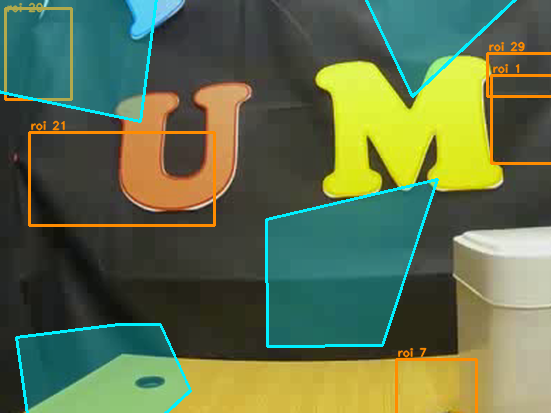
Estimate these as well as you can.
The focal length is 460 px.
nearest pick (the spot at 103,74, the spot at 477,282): The spot at 477,282
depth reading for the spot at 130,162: 88.0 centimeters
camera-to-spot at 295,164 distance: 83.8 centimeters
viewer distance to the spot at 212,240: 84.0 centimeters
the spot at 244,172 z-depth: 84.8 centimeters
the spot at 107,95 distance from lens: 90.6 centimeters
